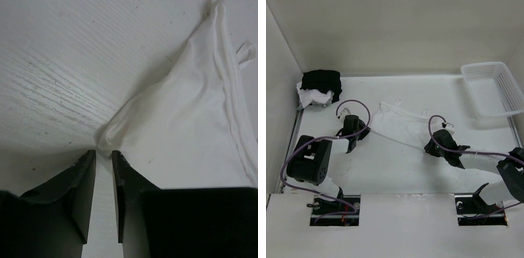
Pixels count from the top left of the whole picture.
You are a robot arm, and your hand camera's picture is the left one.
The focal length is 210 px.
the white garment @ column 193, row 107 forward distance from tips along the gripper's pointing direction: 8 centimetres
the white garment @ column 193, row 107 L/R of the fingertips: right
